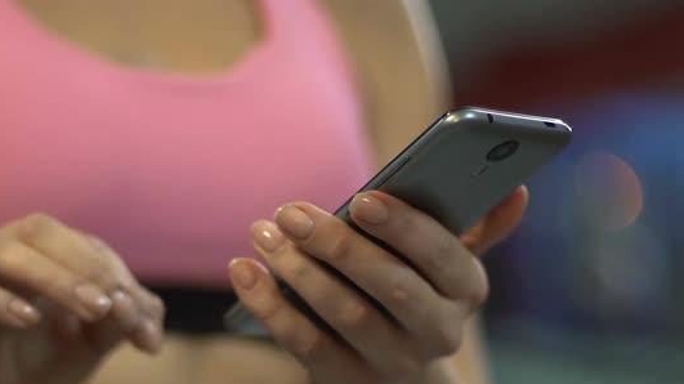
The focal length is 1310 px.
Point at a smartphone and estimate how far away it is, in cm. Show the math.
Pixel: (446, 182)
Opposite edges: (229, 329), (549, 117)
Apparent size = sqrt((549 - 229)^2 + (329 - 117)^2) = 384 px
Real size: about 13.8 cm
Distance from the camera = focal length * real size / apparent size = 1310 * 13.8 / 384 = 47.1 cm
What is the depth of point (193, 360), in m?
0.617
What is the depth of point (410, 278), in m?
0.481
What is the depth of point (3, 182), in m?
0.574
